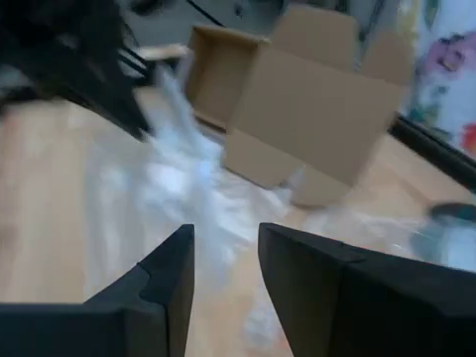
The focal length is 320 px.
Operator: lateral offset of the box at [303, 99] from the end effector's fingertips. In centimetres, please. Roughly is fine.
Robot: 10 cm right
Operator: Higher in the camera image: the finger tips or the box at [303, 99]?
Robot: the box at [303, 99]
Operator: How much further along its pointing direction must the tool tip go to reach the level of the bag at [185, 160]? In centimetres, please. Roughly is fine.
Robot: ~26 cm
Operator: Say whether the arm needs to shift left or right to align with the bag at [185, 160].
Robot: left
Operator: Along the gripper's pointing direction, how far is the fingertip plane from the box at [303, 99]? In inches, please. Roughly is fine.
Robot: ~10 in
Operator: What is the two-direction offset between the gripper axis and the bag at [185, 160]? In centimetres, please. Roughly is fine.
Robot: 2 cm left / 5 cm down
